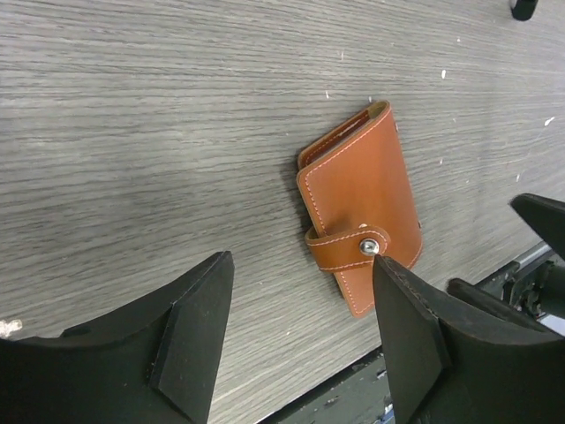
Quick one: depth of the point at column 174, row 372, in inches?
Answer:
3.4 inches
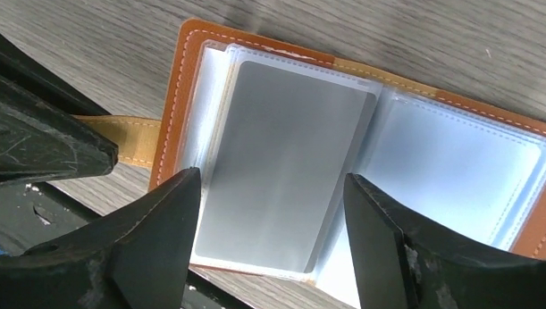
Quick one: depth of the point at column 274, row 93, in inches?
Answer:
5.5 inches
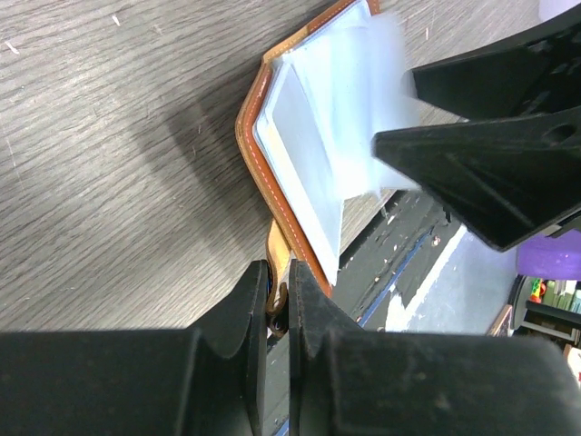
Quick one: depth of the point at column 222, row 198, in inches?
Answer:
7.1 inches
